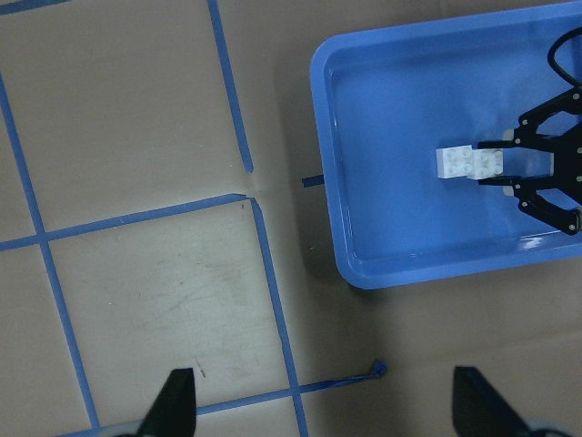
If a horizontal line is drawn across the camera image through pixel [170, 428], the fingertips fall above it.
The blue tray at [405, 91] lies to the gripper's right.
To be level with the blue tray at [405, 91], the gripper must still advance 32 cm.
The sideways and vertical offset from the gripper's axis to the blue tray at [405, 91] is 11 cm to the right and 16 cm up.
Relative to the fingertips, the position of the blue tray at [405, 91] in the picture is higher.
